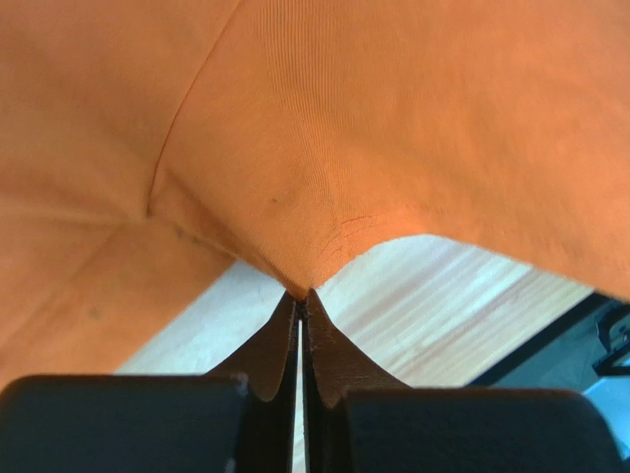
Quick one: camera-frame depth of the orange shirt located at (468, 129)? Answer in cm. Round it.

15cm

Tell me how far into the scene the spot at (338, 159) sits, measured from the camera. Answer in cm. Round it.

14cm

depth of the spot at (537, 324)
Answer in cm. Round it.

26cm

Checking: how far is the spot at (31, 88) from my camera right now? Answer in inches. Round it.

3in

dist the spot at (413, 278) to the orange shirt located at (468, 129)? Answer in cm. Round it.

7cm

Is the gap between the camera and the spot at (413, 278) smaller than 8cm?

no

